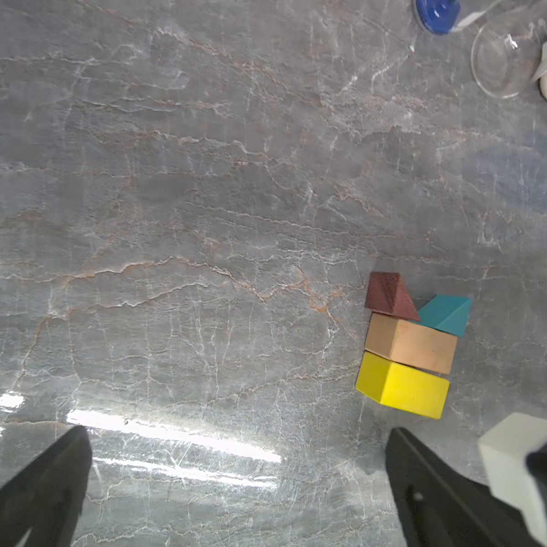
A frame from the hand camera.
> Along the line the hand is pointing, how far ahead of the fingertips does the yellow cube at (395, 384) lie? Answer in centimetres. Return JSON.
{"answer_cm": 10.0}
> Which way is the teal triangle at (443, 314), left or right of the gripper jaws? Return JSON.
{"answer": "right"}
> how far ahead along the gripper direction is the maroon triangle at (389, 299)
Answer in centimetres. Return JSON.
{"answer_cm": 12.9}
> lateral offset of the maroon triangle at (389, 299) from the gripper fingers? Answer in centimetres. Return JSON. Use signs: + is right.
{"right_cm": 11.3}
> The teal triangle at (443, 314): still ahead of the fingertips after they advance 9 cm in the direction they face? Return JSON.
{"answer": true}
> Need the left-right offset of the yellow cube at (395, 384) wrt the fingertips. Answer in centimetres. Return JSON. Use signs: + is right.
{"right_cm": 11.6}
